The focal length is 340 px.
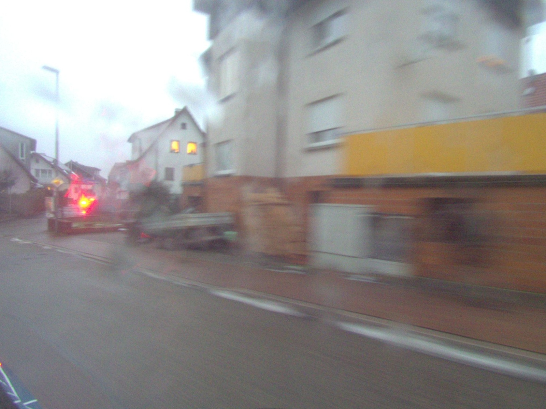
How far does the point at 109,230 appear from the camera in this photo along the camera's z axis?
59.3 ft

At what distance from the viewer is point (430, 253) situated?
6.04 m

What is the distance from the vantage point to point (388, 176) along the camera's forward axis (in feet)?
21.9

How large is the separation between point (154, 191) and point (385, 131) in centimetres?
1653

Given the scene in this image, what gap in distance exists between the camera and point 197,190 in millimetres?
18200

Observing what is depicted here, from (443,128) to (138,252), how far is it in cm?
950

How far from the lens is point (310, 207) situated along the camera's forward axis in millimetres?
10402

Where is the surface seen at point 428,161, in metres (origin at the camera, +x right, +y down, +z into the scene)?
(2.87, -0.77, 6.29)

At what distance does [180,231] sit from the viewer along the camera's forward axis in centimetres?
1105

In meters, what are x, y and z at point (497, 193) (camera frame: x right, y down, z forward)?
(2.96, -0.14, 4.50)

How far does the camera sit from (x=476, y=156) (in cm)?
575

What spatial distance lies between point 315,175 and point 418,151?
13.3ft

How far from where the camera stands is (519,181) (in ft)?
16.9

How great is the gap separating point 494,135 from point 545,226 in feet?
5.19

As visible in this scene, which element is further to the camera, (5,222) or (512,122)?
(5,222)

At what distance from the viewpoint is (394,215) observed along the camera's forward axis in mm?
6213

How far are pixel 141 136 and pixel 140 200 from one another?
38.0ft

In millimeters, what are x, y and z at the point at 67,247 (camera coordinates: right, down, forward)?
(-7655, 1552, 12674)

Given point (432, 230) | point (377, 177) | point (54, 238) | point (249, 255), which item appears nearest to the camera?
point (432, 230)

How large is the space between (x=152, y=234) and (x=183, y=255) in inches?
111

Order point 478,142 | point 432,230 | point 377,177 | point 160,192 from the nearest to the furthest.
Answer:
point 478,142 → point 432,230 → point 377,177 → point 160,192

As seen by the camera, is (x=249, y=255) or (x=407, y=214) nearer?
(x=407, y=214)

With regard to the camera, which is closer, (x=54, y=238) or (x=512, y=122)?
(x=512, y=122)
